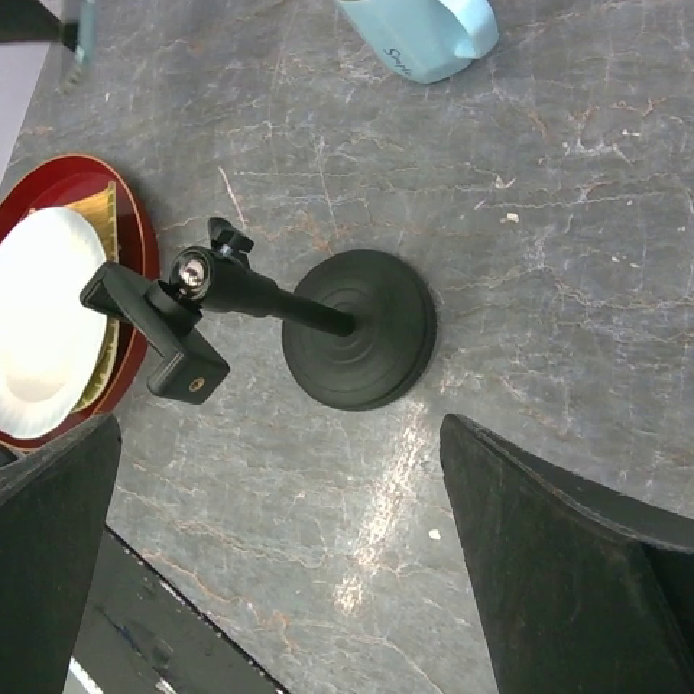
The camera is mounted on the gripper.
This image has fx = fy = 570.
Prompt: If the gripper moves 7 cm in the direction it points, is it still short of the stand at [304, 311], or not?
Response: yes

Prompt: Operator question: is the stand at [304, 311] on the right of the gripper?
Response: yes

